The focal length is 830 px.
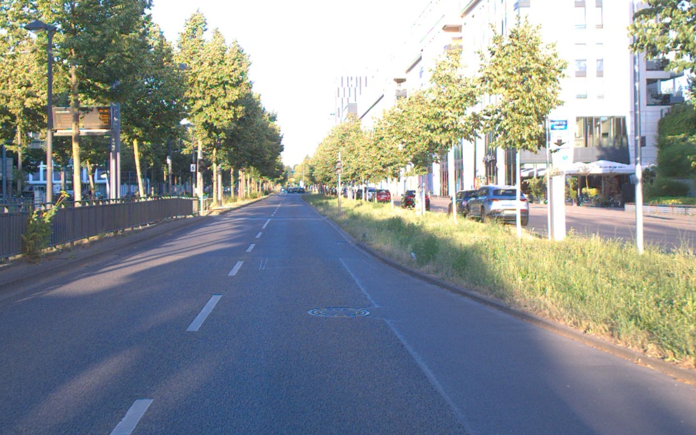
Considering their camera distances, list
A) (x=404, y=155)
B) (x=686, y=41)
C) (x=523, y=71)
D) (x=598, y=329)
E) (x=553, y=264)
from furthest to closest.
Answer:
(x=404, y=155)
(x=523, y=71)
(x=553, y=264)
(x=686, y=41)
(x=598, y=329)

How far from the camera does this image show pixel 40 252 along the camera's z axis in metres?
15.1

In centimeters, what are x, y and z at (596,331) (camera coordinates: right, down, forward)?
(257, 112, 877)

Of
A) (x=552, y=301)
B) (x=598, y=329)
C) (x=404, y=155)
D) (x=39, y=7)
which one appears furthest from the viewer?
(x=404, y=155)

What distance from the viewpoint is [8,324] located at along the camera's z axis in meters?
9.22

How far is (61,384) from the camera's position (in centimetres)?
644

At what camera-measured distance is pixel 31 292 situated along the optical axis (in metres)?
11.9

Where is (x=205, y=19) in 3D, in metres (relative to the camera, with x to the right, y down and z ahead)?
(-8.66, -11.51, 49.91)

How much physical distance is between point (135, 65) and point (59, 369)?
15021mm

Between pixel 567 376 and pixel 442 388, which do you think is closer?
pixel 442 388

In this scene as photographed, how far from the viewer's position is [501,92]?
2308cm

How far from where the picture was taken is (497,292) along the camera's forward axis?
11.7 metres

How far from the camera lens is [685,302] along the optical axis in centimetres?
908

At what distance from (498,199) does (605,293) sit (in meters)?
23.9

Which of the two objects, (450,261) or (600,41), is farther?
(600,41)

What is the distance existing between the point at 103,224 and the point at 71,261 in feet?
18.7

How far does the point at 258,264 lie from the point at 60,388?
35.2ft

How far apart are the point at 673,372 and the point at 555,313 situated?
262 cm

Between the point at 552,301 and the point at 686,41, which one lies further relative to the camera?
the point at 686,41

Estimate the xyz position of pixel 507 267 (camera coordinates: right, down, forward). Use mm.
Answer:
(2603, 784, 13824)

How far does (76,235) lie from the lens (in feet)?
60.9

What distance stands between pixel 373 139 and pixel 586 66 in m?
28.1

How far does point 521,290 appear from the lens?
452 inches
